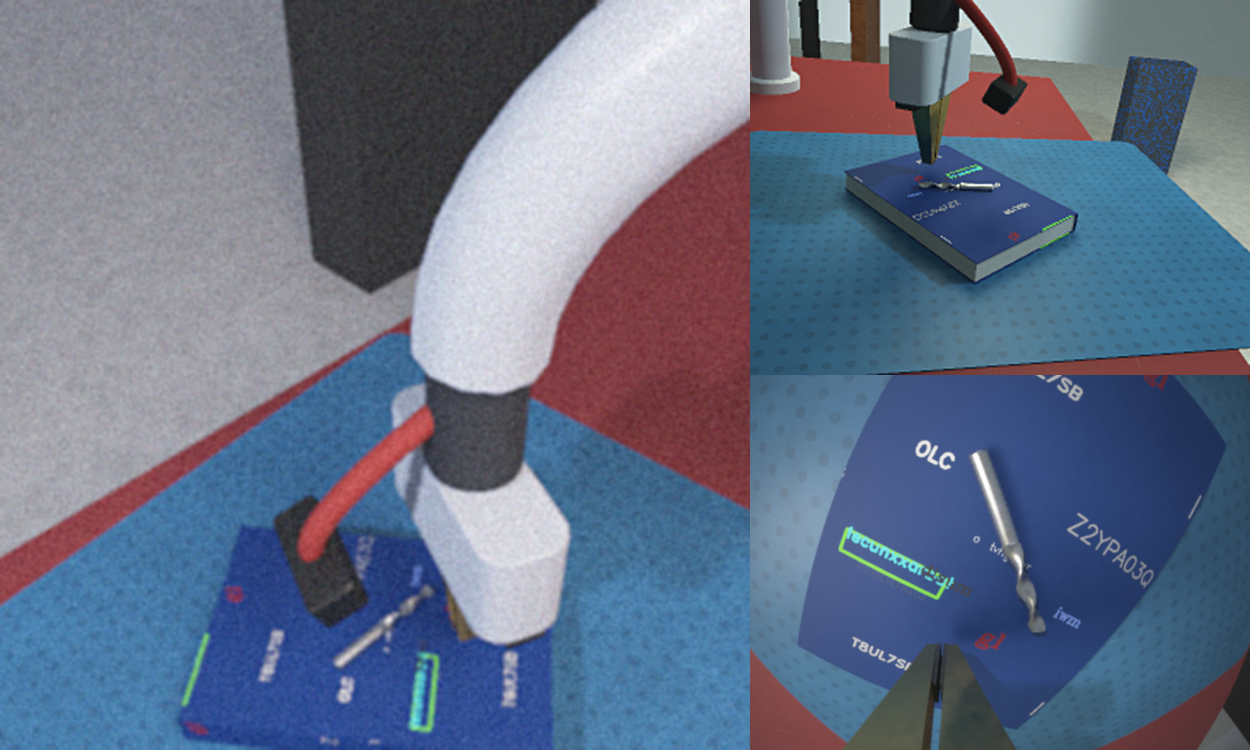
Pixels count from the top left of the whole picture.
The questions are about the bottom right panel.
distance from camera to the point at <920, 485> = 9 centimeters
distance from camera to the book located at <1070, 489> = 10 centimeters
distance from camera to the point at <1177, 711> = 23 centimeters
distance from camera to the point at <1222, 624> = 18 centimeters
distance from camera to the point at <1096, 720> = 20 centimeters
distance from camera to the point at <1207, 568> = 16 centimeters
